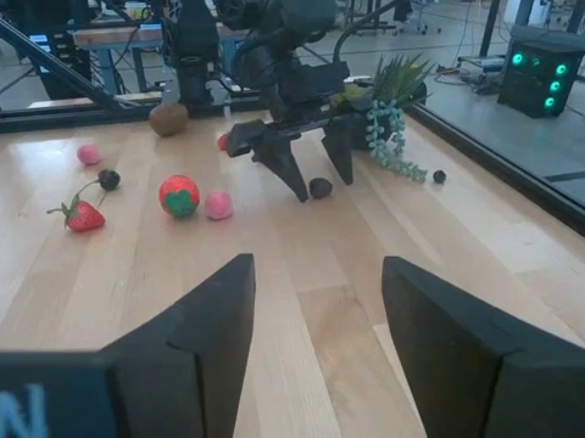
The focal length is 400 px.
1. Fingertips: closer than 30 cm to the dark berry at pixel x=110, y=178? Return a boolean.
False
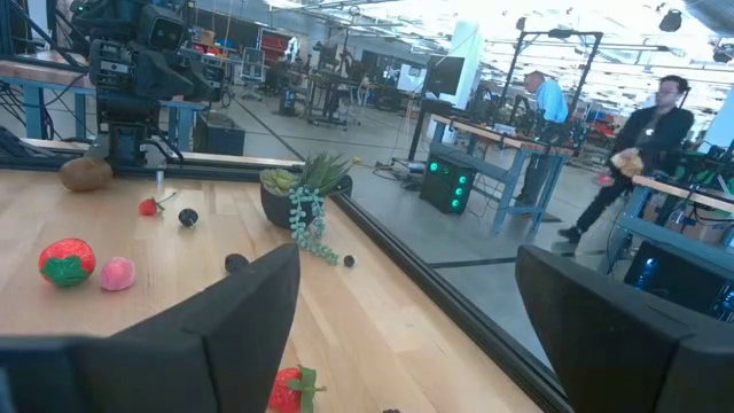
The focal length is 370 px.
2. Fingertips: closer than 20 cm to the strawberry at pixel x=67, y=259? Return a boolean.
False
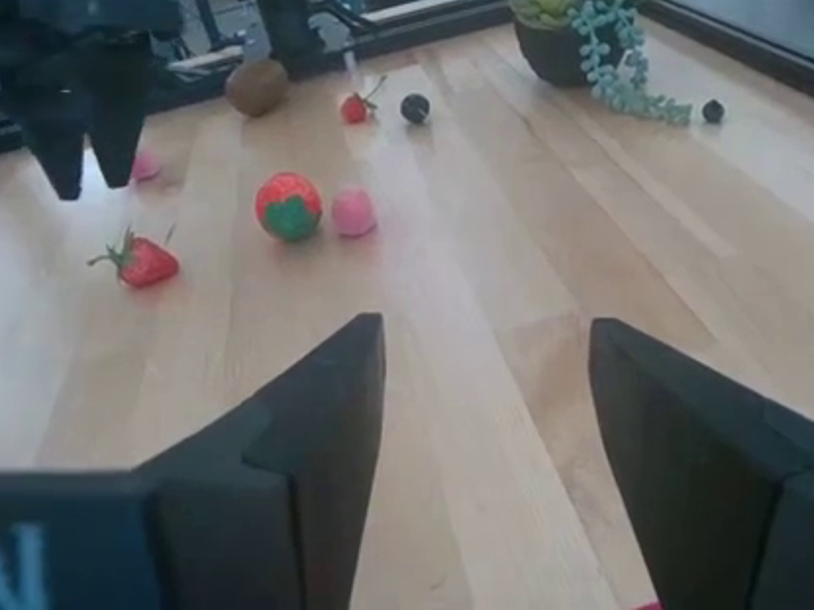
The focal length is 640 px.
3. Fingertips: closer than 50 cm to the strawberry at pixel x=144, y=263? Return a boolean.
True
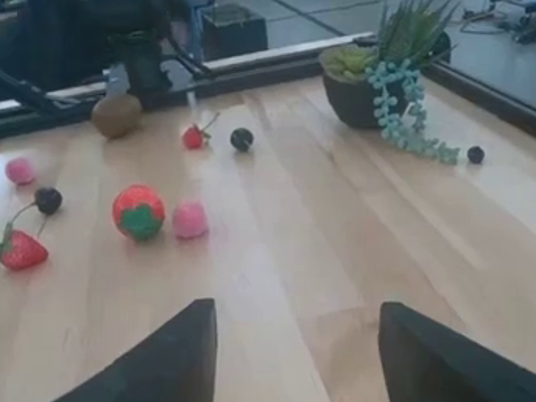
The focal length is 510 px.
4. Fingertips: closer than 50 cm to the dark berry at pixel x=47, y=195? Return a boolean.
True
